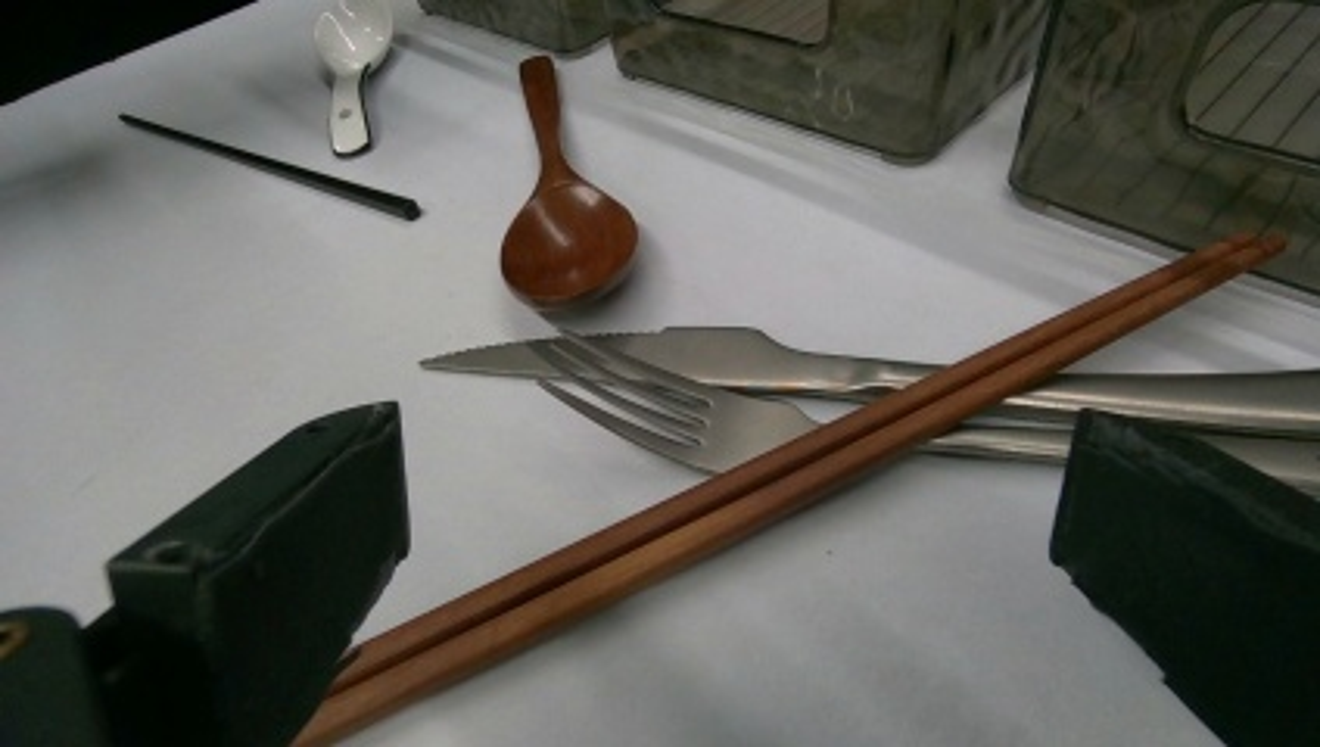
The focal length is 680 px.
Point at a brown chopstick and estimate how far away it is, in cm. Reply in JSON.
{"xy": [446, 645], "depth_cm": 12.9}
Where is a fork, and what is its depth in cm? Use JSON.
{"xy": [708, 427], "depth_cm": 16.0}
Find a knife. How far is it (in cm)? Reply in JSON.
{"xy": [726, 356], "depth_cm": 17.3}
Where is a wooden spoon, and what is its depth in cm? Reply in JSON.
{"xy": [571, 241], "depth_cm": 20.2}
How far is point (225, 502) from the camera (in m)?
0.06
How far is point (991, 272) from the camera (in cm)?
17.8
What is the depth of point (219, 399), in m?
0.20
